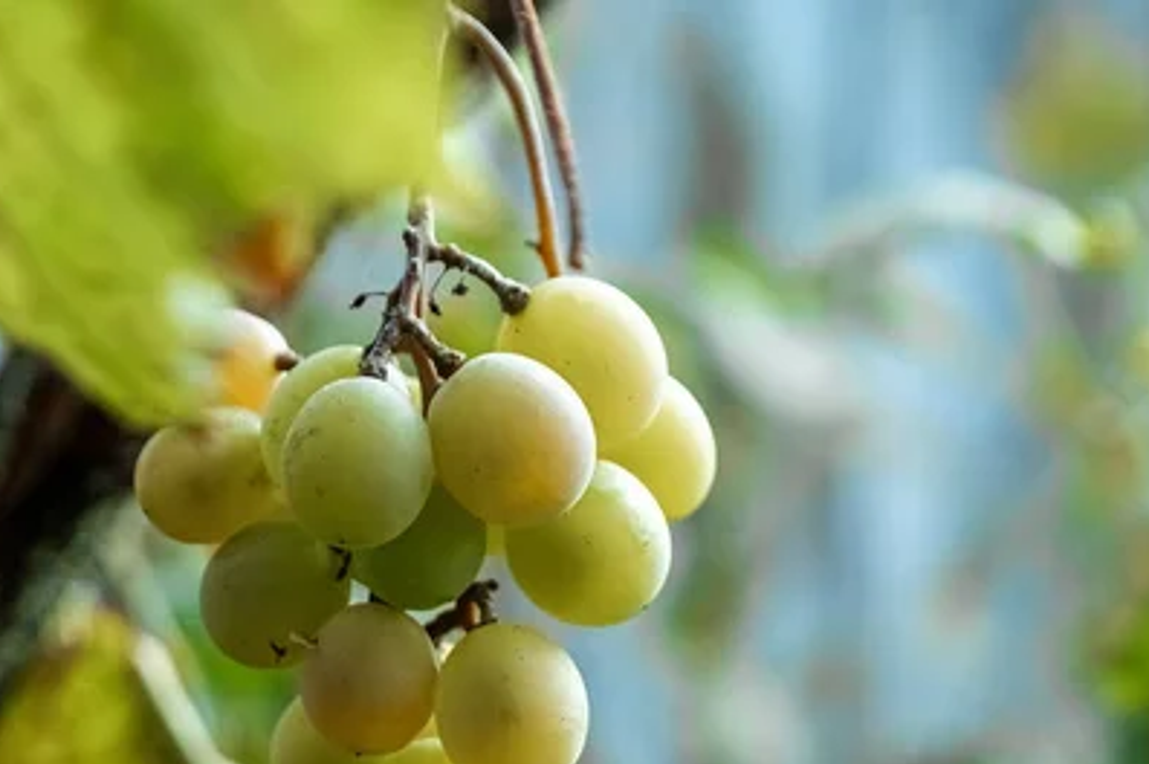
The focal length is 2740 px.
> how far is it the green grape near x=510, y=441 to the bunch of grapes near x=415, y=600
[mm]
about 26mm
> How wide is the green grape near x=510, y=441 from the gripper's point of view in mm?
about 18mm
> depth of the green grape near x=510, y=441
[mm]
about 274mm
